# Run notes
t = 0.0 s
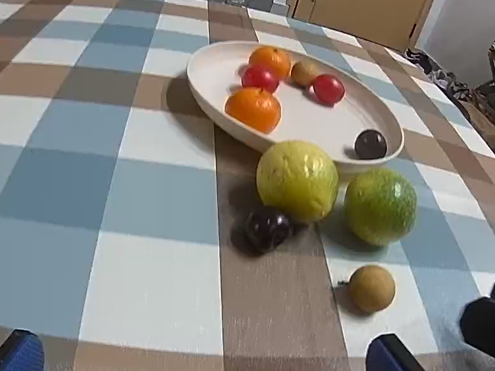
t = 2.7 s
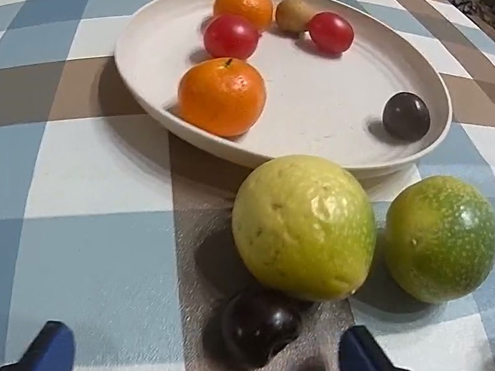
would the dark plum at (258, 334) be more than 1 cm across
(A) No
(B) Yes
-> (B) Yes
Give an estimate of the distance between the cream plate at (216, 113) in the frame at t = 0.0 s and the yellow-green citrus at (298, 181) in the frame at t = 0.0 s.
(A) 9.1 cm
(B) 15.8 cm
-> (A) 9.1 cm
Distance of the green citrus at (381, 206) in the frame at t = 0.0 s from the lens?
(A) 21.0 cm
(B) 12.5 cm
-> (A) 21.0 cm
